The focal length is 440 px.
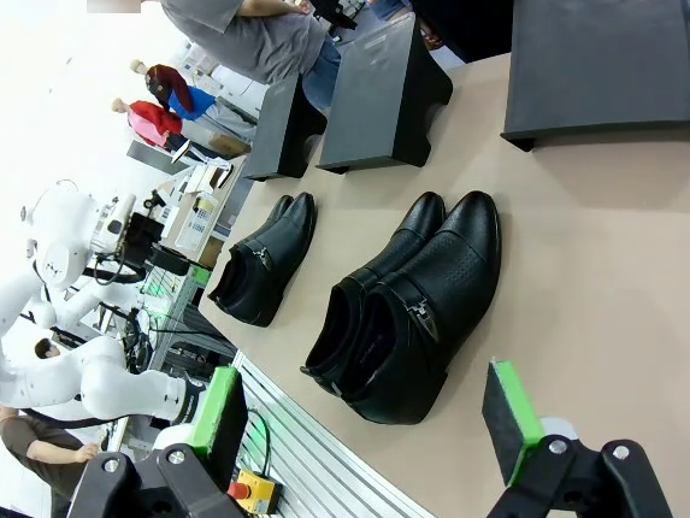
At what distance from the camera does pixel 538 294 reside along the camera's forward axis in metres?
0.389

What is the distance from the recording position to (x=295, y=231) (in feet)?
2.604

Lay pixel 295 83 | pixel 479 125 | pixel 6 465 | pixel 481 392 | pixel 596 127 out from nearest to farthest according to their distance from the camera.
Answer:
1. pixel 596 127
2. pixel 481 392
3. pixel 479 125
4. pixel 295 83
5. pixel 6 465

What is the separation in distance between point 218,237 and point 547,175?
168.3 cm

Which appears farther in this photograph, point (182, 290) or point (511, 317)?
point (182, 290)

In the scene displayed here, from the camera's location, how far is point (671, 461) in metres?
0.228

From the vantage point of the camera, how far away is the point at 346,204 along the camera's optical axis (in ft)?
2.461

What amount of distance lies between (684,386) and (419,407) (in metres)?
0.255

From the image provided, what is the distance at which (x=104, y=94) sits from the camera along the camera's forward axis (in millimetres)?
2917

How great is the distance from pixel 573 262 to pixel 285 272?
517mm

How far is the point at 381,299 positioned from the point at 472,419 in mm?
149

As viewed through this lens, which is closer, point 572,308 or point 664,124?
point 664,124

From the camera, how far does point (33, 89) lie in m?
2.606

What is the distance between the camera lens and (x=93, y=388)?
0.810m

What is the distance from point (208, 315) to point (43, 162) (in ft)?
9.370

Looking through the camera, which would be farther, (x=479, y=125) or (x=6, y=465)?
(x=6, y=465)

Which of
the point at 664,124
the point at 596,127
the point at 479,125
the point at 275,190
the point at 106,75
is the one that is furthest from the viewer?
the point at 106,75

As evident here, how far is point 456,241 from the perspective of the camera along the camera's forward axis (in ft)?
1.439

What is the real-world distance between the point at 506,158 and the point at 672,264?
252mm

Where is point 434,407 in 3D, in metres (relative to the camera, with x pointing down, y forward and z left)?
(0.154, 0.427, -0.092)

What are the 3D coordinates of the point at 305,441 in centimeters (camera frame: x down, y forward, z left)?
(34.5, 77.4, 7.6)

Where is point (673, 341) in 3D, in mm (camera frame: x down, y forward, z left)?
(65, 267, -256)

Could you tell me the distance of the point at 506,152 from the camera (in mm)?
500
